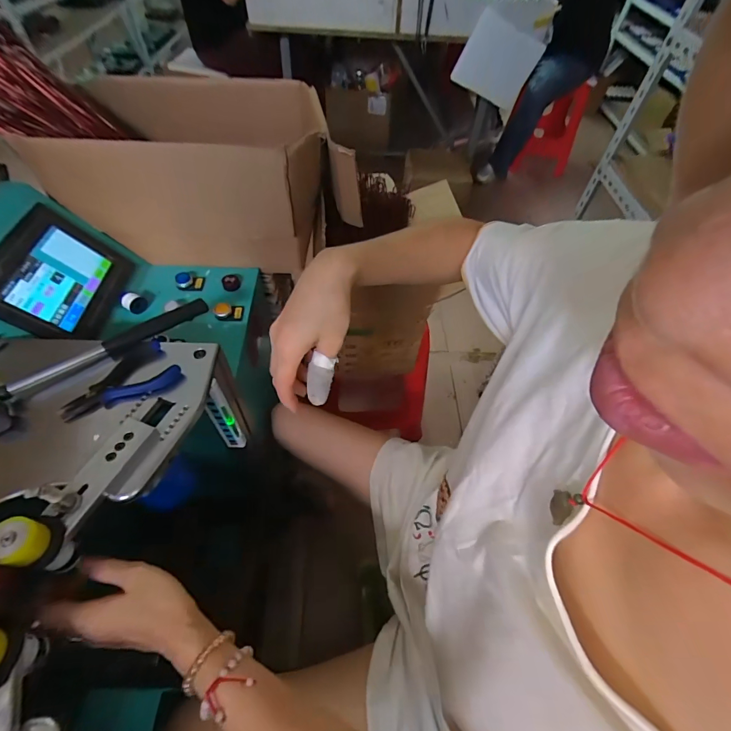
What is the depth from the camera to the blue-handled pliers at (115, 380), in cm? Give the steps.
Edge pixels: (65, 421), (178, 365)
Physical span across the line of sight: about 14.6 cm
Span in pixels = sqrt((178 - 65)^2 + (421 - 365)^2) = 126 px
Focal length: about 380 px
Distance = focal length * physical span / span in pixels = 380 * 14.6 / 126 = 44.0 cm
